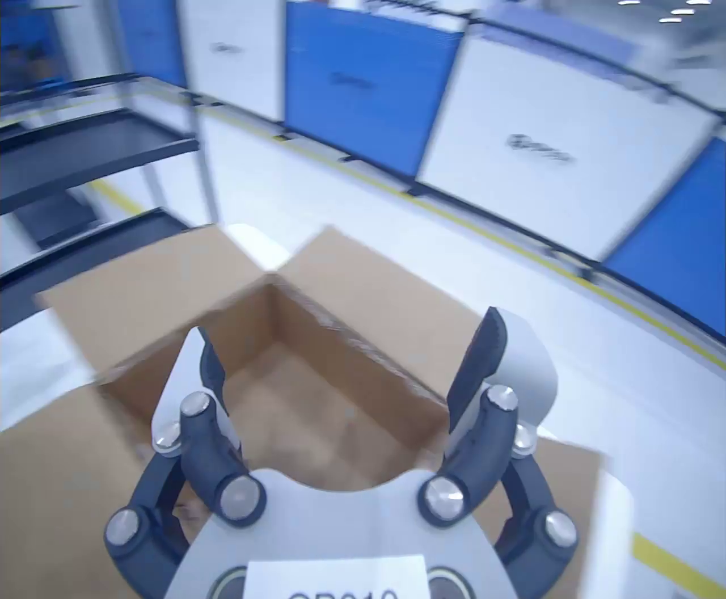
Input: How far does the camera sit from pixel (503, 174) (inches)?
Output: 74.2 inches
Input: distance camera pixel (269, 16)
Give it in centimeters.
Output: 200.6 centimeters
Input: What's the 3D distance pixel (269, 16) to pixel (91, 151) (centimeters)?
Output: 237.8 centimeters
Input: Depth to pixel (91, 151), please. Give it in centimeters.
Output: 60.7 centimeters
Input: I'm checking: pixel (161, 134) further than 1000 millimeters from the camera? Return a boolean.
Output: False
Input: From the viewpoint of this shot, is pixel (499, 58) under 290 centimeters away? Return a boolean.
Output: True
